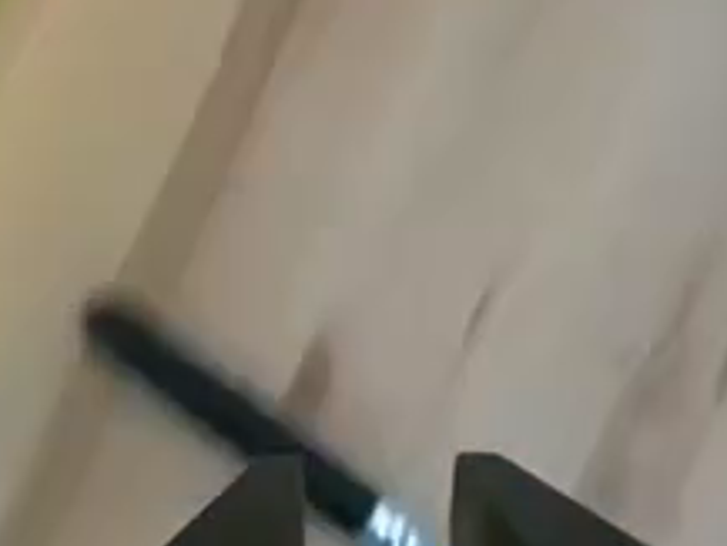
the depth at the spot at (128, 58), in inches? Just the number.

10

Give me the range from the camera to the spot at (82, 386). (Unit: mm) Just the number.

231

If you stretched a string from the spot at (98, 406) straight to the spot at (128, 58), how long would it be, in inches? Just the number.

3

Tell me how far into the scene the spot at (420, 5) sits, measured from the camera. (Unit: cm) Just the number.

26

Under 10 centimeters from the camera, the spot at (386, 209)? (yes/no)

no

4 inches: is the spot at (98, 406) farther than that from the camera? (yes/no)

yes

